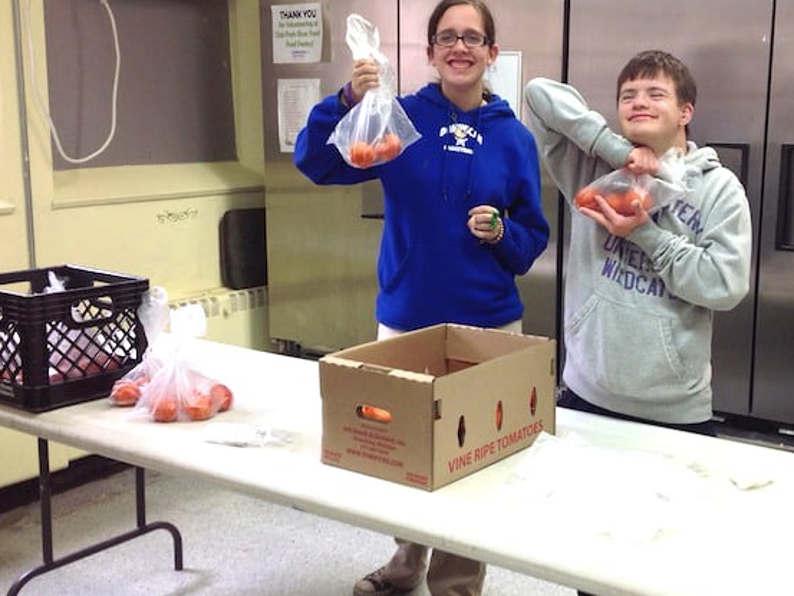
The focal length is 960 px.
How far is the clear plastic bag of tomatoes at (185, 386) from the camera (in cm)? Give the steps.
Opposite edges: (164, 358), (228, 410)
True span ≈ 15.1 cm
Span in the image = √((228 − 164)² + (410 − 358)²) = 82 px
Depth = focal length × true span / span in the image = 960 × 15.1 / 82 = 176.8 cm
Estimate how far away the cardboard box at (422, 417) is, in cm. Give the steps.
Opposite edges: (321, 407), (555, 407)
True span ≈ 35.3 cm
Span in the image = 555 − 321 = 234 px
Depth = focal length × true span / span in the image = 960 × 35.3 / 234 = 144.8 cm
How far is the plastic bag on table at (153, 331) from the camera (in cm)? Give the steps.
Opposite edges: (163, 287), (121, 407)
True span ≈ 24.6 cm
Span in the image = √((163 − 121)² + (407 − 287)²) = 127 px
Depth = focal length × true span / span in the image = 960 × 24.6 / 127 = 186.0 cm
